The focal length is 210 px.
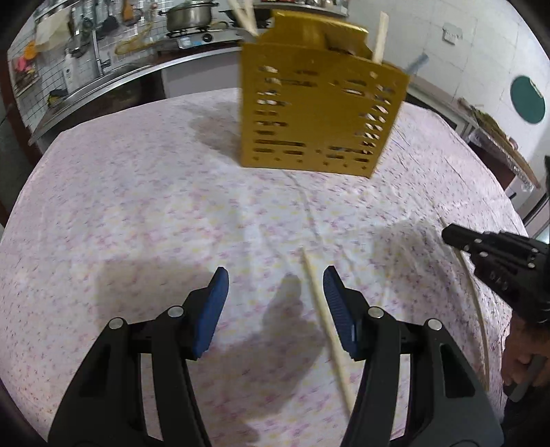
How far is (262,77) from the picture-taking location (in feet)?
0.48

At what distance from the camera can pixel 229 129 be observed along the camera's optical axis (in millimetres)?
261

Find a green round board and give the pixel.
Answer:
(528, 100)

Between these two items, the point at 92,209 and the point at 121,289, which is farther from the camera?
the point at 92,209

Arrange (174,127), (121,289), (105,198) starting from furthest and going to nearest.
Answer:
(174,127) → (105,198) → (121,289)

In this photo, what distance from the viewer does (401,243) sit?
0.18m

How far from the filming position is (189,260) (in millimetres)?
154

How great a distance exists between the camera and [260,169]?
22.1cm

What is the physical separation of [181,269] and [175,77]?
93.2cm

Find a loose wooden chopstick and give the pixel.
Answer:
[330, 328]

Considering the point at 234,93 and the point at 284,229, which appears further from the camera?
the point at 234,93

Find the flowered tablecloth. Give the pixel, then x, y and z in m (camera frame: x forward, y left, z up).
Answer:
(137, 206), at (0.178, 0.136, 0.013)

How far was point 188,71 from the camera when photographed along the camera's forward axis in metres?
0.73

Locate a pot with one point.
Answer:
(193, 15)

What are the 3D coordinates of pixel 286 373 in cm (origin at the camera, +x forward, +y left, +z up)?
(11.3, -0.8, -10.1)

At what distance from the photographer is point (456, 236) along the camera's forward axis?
0.15 metres

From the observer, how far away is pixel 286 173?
22.2 centimetres

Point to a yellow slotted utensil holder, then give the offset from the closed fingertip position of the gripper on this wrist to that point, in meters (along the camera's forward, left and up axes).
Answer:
[319,113], offset (0.043, -0.041, 0.131)

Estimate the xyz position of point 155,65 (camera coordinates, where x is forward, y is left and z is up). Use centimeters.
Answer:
(57.7, 47.6, 61.7)

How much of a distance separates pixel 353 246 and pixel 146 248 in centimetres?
17.7

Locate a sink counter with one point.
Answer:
(102, 82)

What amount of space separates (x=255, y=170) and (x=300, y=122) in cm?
6.9

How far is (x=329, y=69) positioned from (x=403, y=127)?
295 millimetres
